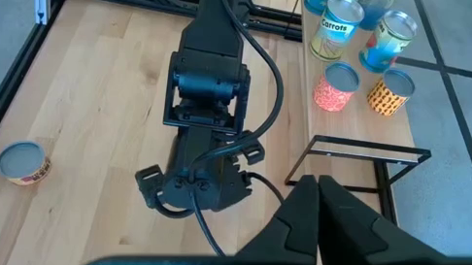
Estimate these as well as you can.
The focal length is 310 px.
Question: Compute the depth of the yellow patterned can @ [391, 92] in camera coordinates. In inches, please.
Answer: Approx. 20.9 in.

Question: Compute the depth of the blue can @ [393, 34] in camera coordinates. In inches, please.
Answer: Approx. 21.6 in.

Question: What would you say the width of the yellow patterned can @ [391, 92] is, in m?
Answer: Approx. 0.056 m.

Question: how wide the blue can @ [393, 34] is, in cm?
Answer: Approx. 6.0 cm.

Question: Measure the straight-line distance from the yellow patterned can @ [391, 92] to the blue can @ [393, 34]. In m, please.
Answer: Approx. 0.107 m.

